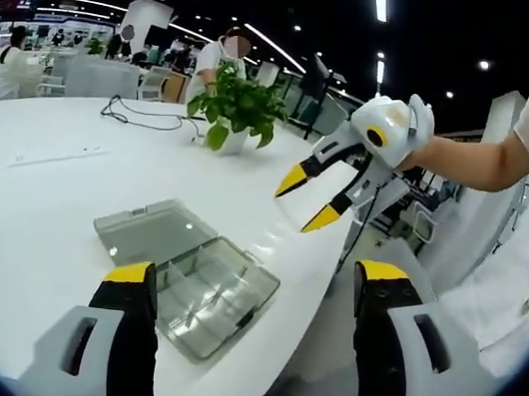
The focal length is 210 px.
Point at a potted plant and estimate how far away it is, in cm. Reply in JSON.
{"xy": [241, 109], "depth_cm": 65.2}
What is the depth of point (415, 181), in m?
2.768
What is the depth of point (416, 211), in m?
1.897
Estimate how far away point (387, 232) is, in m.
2.423
